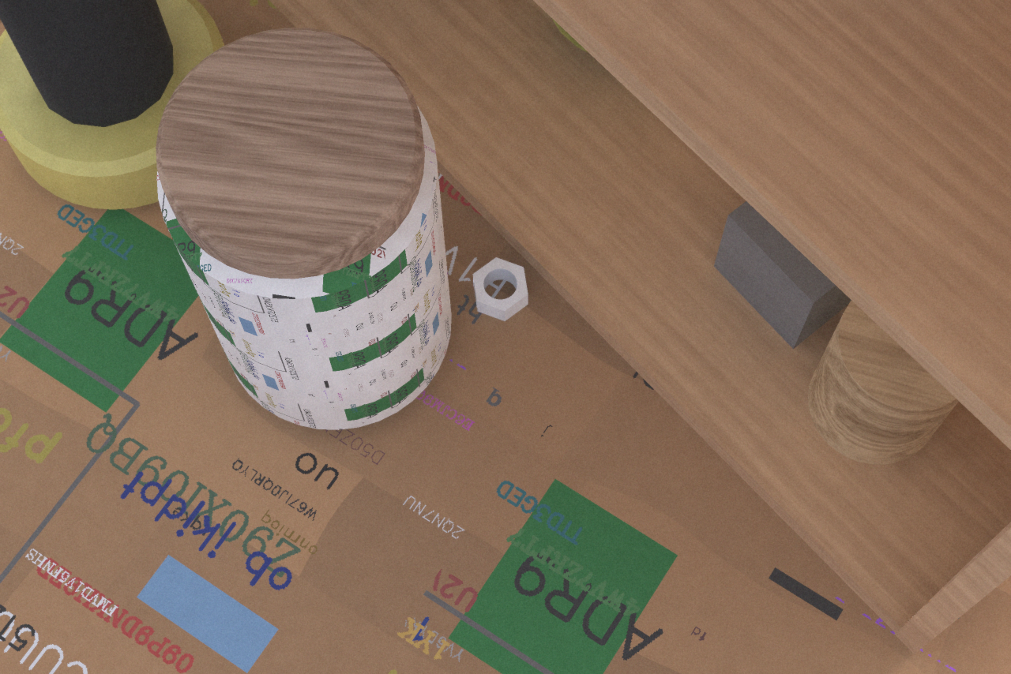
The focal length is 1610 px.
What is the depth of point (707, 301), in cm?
59.8
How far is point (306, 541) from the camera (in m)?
0.574
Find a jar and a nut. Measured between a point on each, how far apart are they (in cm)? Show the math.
Jar: pixel (310, 223), depth ~ 45.8 cm
Nut: pixel (499, 273), depth ~ 60.6 cm
Offset in the image plane ~ 5.4 cm
Depth offset = 60.6 - 45.8 = 14.8 cm
Distance = sqrt(offset in the image plane**2 + depth offset**2) = sqrt(5.4**2 + 14.8**2) = 15.8 cm
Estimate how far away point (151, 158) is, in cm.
59.5
